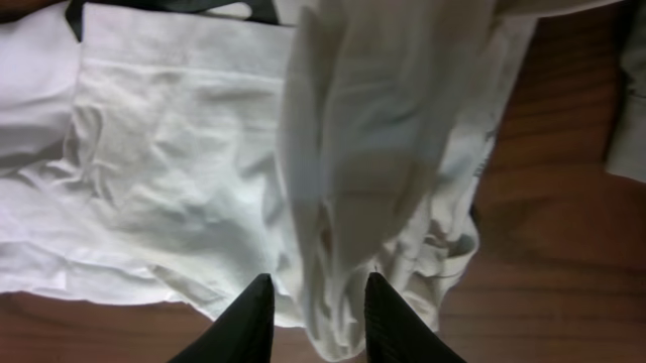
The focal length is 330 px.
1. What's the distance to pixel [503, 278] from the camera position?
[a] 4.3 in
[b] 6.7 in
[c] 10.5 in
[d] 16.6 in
b
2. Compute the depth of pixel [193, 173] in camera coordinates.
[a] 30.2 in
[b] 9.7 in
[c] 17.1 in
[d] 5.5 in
d
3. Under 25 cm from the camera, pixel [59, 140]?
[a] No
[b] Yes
b
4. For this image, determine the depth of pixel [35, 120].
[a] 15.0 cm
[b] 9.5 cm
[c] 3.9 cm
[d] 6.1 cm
a
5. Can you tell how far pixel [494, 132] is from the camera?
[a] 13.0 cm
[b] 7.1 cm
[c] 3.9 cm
a
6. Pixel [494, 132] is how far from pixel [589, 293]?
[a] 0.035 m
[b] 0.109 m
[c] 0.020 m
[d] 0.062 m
b
